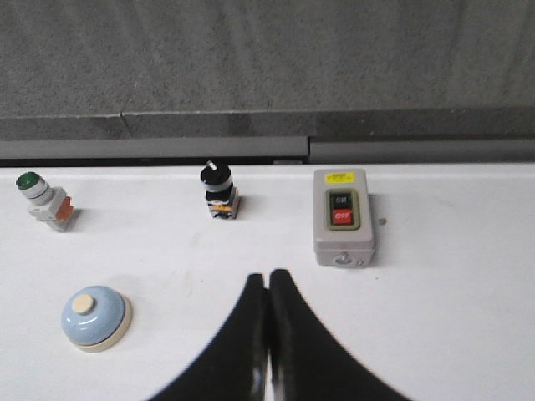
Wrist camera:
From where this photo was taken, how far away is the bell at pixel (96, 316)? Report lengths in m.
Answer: It's 0.382 meters away.
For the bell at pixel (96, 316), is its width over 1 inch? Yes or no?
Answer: Yes.
